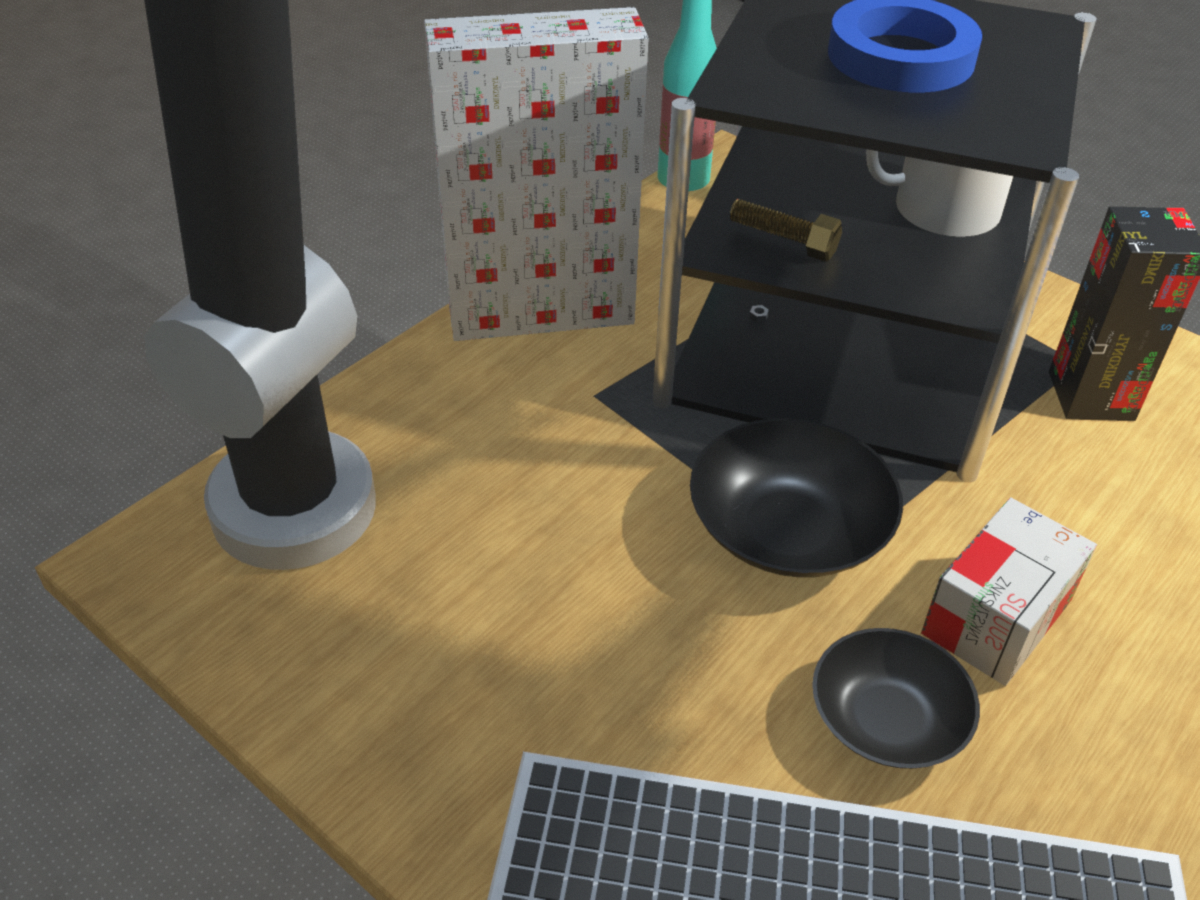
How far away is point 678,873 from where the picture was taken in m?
0.768

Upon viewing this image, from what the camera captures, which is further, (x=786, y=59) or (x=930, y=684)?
(x=786, y=59)

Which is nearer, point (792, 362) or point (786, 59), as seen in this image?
point (786, 59)

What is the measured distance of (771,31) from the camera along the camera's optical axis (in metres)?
0.985

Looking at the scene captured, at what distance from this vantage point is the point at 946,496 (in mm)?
1030

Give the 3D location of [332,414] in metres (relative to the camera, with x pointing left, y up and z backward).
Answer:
(0.240, 0.032, -1.088)

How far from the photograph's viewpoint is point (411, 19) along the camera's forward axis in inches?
130.66

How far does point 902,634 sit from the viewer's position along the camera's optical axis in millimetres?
891

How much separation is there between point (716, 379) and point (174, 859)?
1.006m

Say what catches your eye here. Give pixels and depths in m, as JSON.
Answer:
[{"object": "nut", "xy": [758, 314], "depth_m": 1.173}]

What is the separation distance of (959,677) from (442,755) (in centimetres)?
37.1

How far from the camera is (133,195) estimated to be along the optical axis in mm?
2683

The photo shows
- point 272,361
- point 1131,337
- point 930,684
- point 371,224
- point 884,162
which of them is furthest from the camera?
point 371,224

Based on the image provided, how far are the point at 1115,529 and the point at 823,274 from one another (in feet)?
1.056

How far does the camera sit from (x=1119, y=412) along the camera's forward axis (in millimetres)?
1093

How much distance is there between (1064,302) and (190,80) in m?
0.887

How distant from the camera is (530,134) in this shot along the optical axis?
1.023m

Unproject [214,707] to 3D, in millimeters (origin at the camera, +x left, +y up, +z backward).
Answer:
(275, -184, -868)
